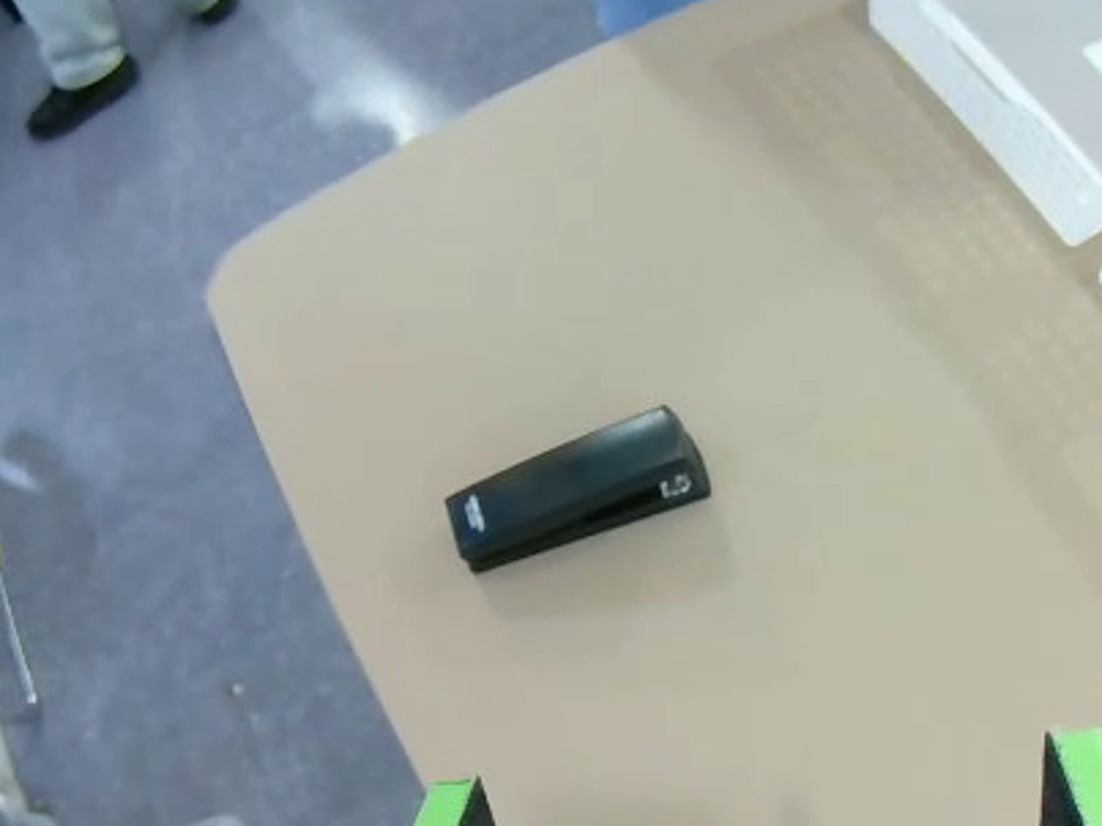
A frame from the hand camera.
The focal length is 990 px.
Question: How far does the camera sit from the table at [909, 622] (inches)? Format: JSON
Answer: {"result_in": 17.7}

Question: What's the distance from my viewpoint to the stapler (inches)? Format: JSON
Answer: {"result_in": 17.0}

